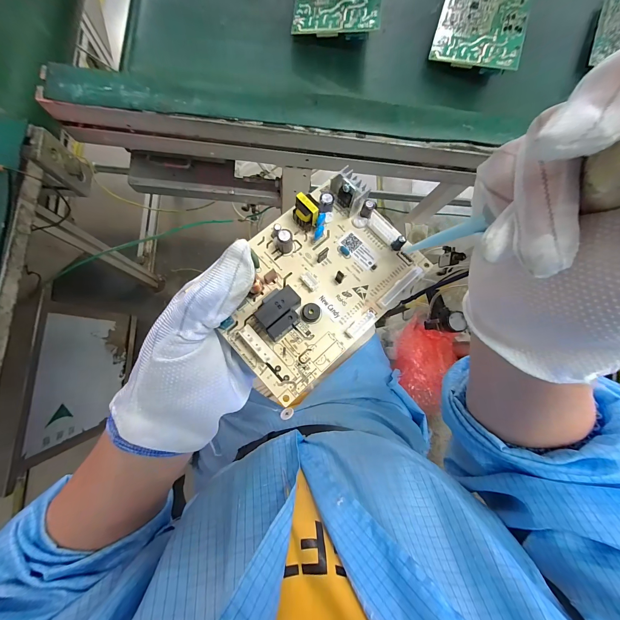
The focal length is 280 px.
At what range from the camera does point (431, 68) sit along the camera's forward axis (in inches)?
13.69

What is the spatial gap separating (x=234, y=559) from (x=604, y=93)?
251 millimetres

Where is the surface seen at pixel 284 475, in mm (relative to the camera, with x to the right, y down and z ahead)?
(-19, 121, 203)

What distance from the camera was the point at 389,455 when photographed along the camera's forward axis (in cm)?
22.4

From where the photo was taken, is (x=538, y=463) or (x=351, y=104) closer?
(x=538, y=463)

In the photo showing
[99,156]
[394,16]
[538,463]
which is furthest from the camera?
[99,156]

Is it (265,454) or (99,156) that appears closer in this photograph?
(265,454)

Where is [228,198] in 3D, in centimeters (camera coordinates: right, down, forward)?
(-13.5, -18.3, 45.5)

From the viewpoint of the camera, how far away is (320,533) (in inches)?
6.87

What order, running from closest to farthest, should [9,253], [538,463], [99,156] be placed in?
[538,463]
[9,253]
[99,156]

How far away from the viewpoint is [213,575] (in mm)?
163

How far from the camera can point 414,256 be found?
19.7 centimetres

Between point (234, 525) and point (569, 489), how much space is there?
0.722ft

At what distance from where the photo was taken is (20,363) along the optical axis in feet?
1.692

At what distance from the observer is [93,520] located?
20.2 centimetres

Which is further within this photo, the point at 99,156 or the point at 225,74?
the point at 99,156

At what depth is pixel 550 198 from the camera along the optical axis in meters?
0.097

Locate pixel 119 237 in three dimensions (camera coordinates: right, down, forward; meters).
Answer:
(-0.829, -0.315, 1.207)

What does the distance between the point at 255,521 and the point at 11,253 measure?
35.5cm

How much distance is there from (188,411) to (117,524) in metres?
0.126

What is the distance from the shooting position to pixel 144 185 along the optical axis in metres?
0.437

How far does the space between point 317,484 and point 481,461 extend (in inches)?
5.66

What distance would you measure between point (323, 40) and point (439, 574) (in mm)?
508
